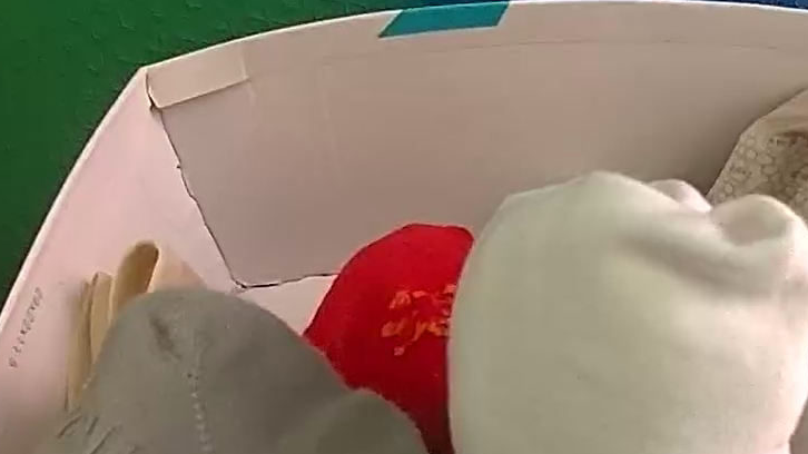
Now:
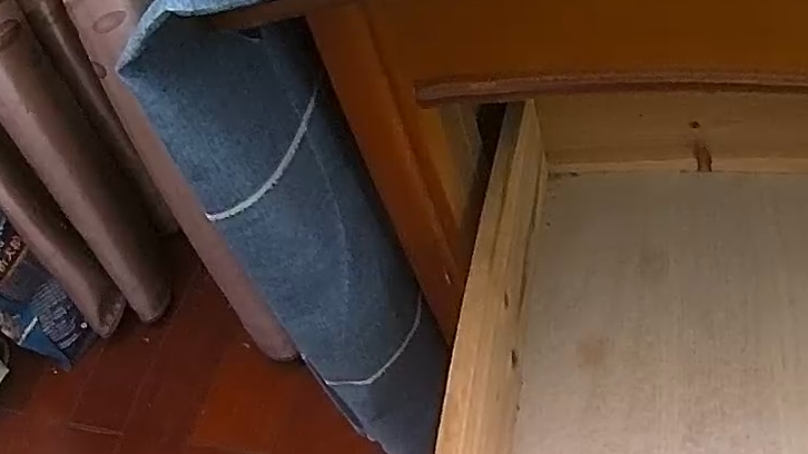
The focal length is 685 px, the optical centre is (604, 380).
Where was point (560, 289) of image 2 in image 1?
out of view
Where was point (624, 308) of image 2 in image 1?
out of view
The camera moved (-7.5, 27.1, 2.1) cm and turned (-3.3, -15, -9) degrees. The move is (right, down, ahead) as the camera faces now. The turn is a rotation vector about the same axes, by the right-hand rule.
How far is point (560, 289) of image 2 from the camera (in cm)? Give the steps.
Same point in image 1: out of view, so can't triangulate
Depth by eye ≈ 34.4 cm
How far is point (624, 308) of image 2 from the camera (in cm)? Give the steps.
Same point in image 1: out of view, so can't triangulate
Depth by eye ≈ 33.6 cm
